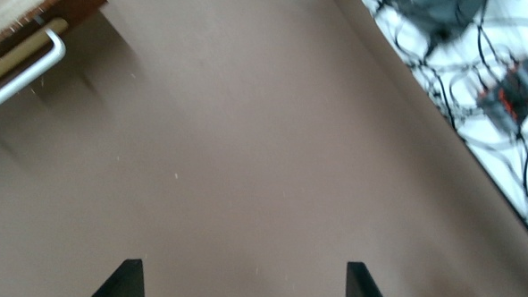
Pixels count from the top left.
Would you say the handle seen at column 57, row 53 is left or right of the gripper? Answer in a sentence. Horizontally, the handle seen at column 57, row 53 is offset from the gripper to the left.
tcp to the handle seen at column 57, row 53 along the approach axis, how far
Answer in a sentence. Along where the gripper points, the separation between its tips and the handle seen at column 57, row 53 is 30.5 centimeters.
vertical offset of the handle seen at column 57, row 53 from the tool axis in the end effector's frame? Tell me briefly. It's 14.5 centimeters up in the gripper's frame.
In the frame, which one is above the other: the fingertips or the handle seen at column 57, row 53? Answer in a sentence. In the frame, the handle seen at column 57, row 53 is above the fingertips.
